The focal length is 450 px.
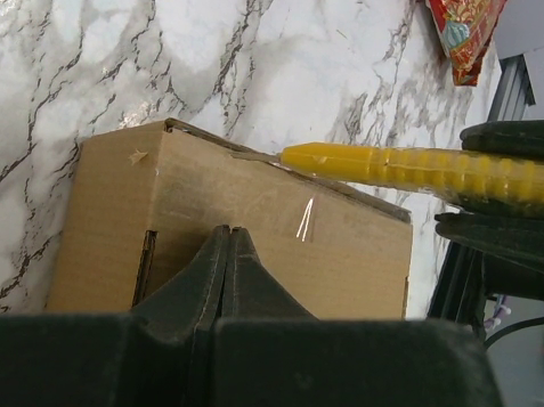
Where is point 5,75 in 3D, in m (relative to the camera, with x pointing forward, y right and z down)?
(0.144, -0.091, -0.043)

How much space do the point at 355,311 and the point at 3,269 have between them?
149mm

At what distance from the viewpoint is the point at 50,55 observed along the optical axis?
0.15 meters

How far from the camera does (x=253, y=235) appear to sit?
0.533 feet

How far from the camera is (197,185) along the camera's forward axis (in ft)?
0.47

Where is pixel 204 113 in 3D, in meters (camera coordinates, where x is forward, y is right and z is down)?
(0.211, -0.032, -0.043)

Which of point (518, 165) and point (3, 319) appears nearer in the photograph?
point (3, 319)

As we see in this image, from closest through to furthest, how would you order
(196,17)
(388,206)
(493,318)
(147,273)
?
(147,273) → (196,17) → (388,206) → (493,318)

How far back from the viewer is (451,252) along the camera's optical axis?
0.46 meters

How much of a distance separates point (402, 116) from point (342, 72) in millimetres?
93

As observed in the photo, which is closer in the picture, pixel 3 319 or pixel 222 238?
pixel 3 319

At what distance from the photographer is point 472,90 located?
1.647 feet

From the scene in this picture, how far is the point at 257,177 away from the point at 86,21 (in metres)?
0.09

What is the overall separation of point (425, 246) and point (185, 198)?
32.4 cm

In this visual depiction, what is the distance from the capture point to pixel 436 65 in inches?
16.61

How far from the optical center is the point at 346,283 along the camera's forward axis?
0.21 m

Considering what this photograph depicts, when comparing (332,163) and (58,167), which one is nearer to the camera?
(332,163)

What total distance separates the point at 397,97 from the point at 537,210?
29.2cm

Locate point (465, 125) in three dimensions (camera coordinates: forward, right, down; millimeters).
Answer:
(486, 209, -84)

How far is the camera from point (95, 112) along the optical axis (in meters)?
0.17

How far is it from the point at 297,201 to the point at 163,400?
0.432ft

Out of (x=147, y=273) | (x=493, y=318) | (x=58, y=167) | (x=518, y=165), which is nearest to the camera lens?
(x=518, y=165)

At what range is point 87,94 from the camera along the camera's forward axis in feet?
0.55
